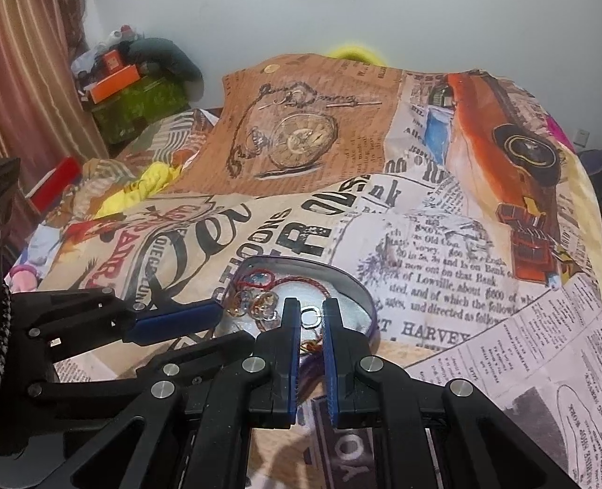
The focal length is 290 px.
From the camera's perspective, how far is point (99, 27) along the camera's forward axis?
1.247 metres

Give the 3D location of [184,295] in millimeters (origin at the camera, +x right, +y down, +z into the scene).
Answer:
(-96, 42, 224)

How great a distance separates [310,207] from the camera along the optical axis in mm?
273

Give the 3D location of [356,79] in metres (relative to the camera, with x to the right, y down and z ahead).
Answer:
(0.123, -0.365, 0.562)

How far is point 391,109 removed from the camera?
0.455 m

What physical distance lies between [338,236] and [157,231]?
7.67 inches

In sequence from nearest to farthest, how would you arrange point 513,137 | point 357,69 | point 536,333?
point 536,333, point 513,137, point 357,69

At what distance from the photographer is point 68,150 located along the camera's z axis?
1290mm

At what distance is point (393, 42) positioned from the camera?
0.998m

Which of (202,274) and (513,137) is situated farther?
(513,137)

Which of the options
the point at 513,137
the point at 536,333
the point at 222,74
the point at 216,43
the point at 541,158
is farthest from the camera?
the point at 222,74

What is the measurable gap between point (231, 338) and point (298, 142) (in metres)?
0.429

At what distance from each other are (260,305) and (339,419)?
0.126 metres

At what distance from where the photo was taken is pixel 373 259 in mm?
221

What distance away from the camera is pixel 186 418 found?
0.207 feet

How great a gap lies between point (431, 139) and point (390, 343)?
382 millimetres

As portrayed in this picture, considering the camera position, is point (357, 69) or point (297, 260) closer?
point (297, 260)

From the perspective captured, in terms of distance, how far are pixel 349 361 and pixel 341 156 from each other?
387 mm

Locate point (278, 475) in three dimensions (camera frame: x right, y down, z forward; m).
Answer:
(-0.013, 0.130, 0.126)

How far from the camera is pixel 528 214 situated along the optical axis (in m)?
0.341

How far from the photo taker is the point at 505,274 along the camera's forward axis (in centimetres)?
18.6

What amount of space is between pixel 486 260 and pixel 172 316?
224 mm

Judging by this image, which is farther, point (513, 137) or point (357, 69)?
point (357, 69)
